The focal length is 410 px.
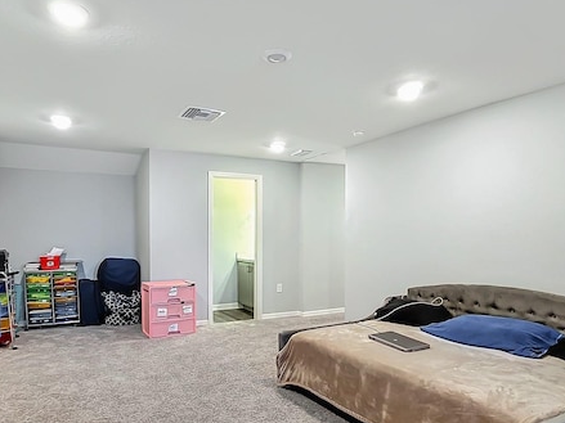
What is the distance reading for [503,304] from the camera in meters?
3.46

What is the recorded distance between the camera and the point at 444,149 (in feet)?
13.6

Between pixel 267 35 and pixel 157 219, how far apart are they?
11.9 feet

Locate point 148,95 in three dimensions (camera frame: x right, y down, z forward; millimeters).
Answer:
(-1115, -957, 3425)

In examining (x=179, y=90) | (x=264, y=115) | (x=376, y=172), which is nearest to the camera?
(x=179, y=90)

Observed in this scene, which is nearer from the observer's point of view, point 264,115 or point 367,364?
point 367,364

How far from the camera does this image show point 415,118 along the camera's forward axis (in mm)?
4197

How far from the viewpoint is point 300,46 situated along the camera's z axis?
2582 millimetres

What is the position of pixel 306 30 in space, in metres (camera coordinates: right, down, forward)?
(0.13, -1.02, 2.38)

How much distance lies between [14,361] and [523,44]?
5062mm

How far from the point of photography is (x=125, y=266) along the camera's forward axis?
5.88 meters

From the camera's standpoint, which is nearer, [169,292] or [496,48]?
[496,48]

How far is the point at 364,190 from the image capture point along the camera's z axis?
202 inches

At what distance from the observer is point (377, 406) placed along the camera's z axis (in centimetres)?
256

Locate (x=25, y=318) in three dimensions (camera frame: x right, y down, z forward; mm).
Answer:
(-3600, 1493, 5551)

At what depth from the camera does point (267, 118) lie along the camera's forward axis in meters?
4.13

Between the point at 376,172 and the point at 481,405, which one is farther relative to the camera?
the point at 376,172

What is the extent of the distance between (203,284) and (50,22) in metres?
4.15

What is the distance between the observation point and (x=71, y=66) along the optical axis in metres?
2.80

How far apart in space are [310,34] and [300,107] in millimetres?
1363

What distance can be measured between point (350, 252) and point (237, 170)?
6.80ft

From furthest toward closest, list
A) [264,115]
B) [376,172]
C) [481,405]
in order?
1. [376,172]
2. [264,115]
3. [481,405]

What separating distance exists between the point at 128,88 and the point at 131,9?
1.21m
